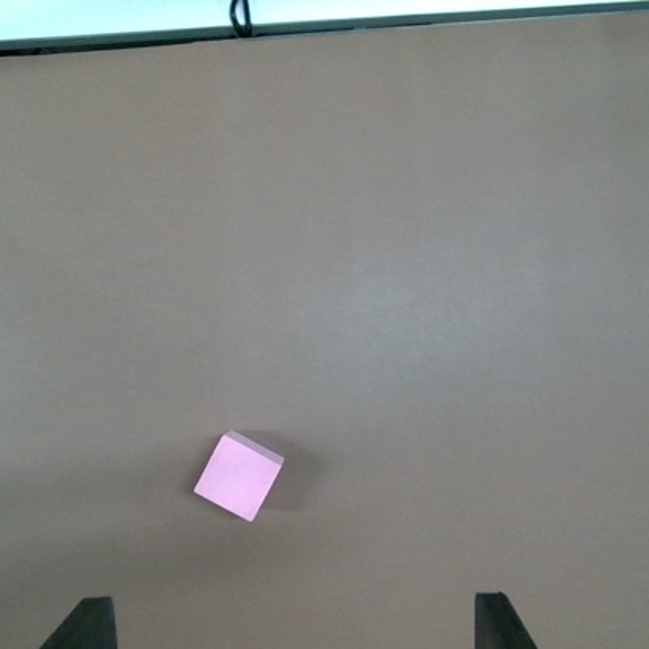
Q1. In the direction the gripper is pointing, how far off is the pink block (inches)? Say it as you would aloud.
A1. Sixteen inches

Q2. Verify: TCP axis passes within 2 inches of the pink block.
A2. No

